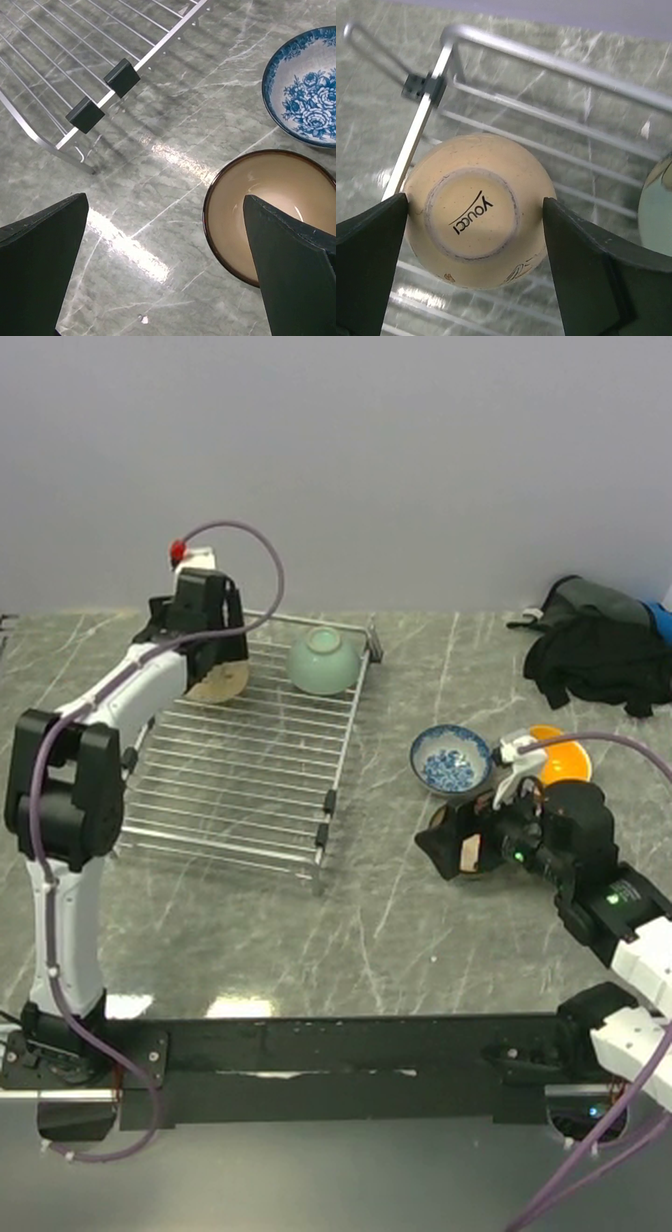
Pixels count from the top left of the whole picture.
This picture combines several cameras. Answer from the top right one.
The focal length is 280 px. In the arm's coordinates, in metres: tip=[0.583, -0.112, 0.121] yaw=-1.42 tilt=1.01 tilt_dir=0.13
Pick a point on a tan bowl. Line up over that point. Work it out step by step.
Tan bowl: at (477, 210)
Where the gripper would land: (475, 202)
Offset right in the picture ≈ 0.001 m
Offset up in the picture ≈ -0.004 m
Picture right, in the arm's axes = (cos(yaw), sin(yaw)) = (cos(-1.42), sin(-1.42)) = (0.150, -0.989)
Picture up, in the arm's axes = (-sin(yaw), cos(yaw)) = (0.989, 0.150)
Move = offset right · picture right + offset up · picture up = 0.001 · (0.150, -0.989) + (-0.004) · (0.989, 0.150) = (-0.004, -0.002) m
New position = tip + move = (0.583, -0.112) + (-0.004, -0.002) = (0.579, -0.114) m
Length of the move = √((-0.004)² + (-0.002)²) = 0.004 m
Lined up before moving (within 0.02 m)? 0.004 < 0.02, so yes
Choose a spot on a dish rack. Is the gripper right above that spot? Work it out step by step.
Dish rack: at (543, 119)
Where the gripper would land: (475, 202)
Offset right in the picture ≈ 0.062 m
Offset up in the picture ≈ 0.079 m
Picture right, in the arm's axes = (cos(yaw), sin(yaw)) = (cos(-1.42), sin(-1.42)) = (0.150, -0.989)
Picture up, in the arm's axes = (-sin(yaw), cos(yaw)) = (0.989, 0.150)
Move = offset right · picture right + offset up · picture up = 0.062 · (0.150, -0.989) + 0.079 · (0.989, 0.150) = (0.087, -0.049) m
New position = tip + move = (0.583, -0.112) + (0.087, -0.049) = (0.670, -0.161) m
Length of the move = √(0.087² + (-0.049)²) = 0.100 m
Lined up (within 0.02 m)? 0.100 ≥ 0.02, so no
